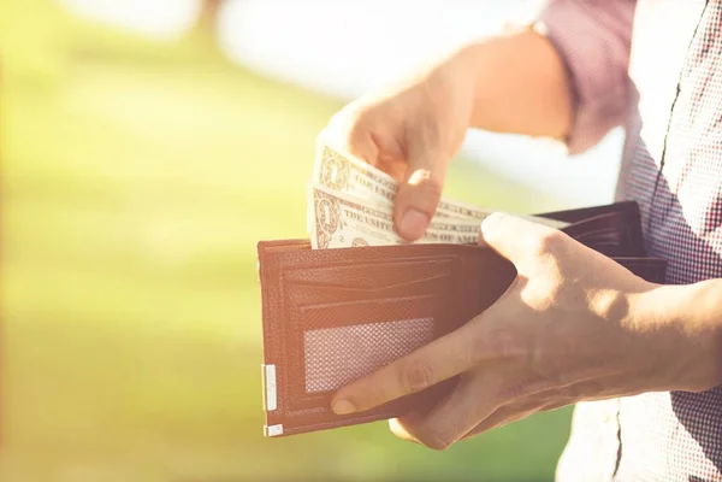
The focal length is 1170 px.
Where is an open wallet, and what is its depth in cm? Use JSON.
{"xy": [391, 310], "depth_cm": 55.8}
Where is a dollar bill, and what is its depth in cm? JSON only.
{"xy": [385, 186], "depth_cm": 63.7}
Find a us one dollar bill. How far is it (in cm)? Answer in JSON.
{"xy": [372, 206], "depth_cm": 63.0}
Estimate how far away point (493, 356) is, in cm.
52.8
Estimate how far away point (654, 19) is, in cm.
61.3
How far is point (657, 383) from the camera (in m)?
0.520
